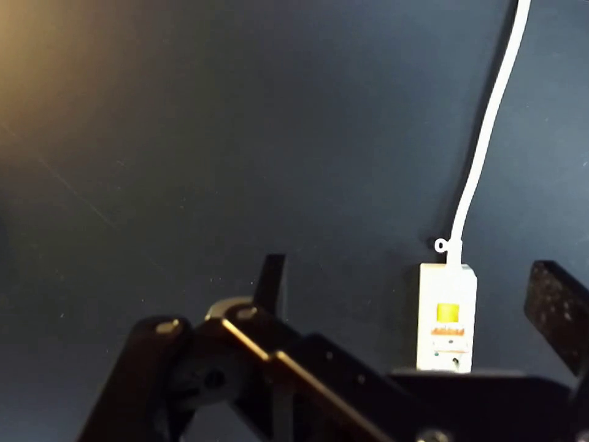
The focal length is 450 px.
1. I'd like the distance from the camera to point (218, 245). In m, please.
Point (218, 245) sits about 0.499 m away.
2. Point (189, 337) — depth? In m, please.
It's about 0.110 m away.
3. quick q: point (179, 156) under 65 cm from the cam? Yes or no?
yes
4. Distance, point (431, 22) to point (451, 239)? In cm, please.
Looks like 20.8 cm.
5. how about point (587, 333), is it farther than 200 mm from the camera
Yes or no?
no
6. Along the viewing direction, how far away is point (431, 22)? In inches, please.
16.2 in, roughly.
